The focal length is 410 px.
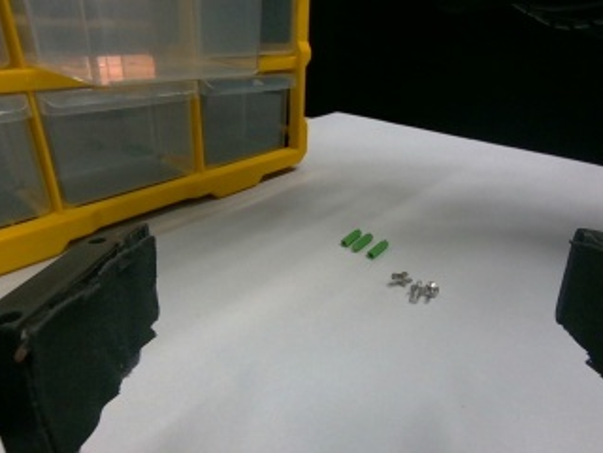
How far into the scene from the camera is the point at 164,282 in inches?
10.35

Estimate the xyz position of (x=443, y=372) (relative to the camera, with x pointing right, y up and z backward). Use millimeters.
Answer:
(72, -74, -203)

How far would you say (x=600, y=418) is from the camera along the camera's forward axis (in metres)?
0.182

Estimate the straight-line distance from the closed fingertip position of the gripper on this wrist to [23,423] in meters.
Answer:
0.079

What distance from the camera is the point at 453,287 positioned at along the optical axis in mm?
270

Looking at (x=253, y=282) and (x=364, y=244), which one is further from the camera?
(x=364, y=244)

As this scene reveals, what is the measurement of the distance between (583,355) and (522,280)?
0.072m

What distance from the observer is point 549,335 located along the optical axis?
23.0 centimetres

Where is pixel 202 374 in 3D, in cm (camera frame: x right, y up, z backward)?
(-4.7, -7.1, -19.7)

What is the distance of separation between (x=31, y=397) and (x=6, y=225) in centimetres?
26.3

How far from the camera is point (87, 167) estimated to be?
29.7 centimetres

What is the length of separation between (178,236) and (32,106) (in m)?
0.124

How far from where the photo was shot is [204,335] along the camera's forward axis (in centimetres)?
22.1

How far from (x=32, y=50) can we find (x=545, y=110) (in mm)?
607

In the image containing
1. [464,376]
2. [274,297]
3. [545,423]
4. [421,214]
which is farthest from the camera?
[421,214]

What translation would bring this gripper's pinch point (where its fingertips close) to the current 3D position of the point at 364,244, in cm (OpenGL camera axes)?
(3.4, -0.7, -20.2)

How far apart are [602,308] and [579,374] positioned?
0.543ft

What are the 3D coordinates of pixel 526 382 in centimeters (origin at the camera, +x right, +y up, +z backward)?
(11.3, -7.8, -19.9)

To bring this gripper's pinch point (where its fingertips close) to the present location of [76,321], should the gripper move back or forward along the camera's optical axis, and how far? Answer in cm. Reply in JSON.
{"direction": "back", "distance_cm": 4.5}

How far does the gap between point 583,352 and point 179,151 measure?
0.320 meters

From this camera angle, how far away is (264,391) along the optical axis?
0.189 meters

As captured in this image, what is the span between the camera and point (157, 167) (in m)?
0.340

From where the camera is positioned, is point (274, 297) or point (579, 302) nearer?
point (579, 302)

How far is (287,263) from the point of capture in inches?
11.38

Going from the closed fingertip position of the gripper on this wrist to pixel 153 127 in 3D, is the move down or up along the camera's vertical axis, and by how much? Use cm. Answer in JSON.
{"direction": "up", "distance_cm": 8.4}

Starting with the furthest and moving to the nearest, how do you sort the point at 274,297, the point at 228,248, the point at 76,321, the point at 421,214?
the point at 421,214 → the point at 228,248 → the point at 274,297 → the point at 76,321

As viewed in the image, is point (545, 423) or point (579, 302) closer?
point (579, 302)
